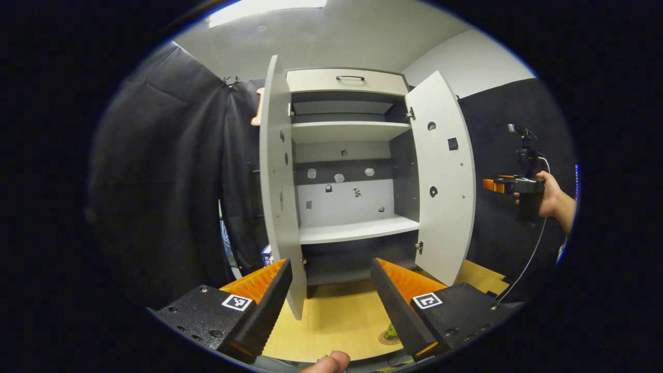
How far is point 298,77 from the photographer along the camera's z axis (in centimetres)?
48.8

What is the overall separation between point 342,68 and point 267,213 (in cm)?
66.7

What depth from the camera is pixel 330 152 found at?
79.2 cm

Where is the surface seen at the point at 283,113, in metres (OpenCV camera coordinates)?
(-0.128, -0.235, 0.393)

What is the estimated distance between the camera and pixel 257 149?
79.9cm

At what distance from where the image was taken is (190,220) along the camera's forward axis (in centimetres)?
47.2

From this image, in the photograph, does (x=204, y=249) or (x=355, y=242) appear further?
(x=355, y=242)

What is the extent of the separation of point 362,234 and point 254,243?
0.639 meters

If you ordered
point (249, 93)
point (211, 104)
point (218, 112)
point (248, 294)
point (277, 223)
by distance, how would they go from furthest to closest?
point (249, 93), point (218, 112), point (211, 104), point (277, 223), point (248, 294)

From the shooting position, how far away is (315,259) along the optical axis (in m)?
0.718

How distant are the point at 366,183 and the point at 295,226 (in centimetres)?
46.6

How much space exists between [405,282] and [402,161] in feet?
2.284

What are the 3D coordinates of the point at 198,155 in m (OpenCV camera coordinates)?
(-0.585, -0.173, 0.546)

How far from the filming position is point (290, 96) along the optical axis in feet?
1.647

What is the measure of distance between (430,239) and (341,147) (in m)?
0.610

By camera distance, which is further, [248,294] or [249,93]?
[249,93]

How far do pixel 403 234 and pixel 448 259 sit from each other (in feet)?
1.102

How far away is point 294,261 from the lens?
382mm

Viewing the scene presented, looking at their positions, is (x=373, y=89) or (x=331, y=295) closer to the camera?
(x=373, y=89)

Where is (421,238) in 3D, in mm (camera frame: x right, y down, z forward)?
(344, 211, 538)

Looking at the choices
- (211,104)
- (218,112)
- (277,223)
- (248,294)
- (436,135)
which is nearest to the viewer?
(248,294)

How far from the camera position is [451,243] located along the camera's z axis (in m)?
0.373

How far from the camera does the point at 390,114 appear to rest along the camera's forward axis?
27.95 inches
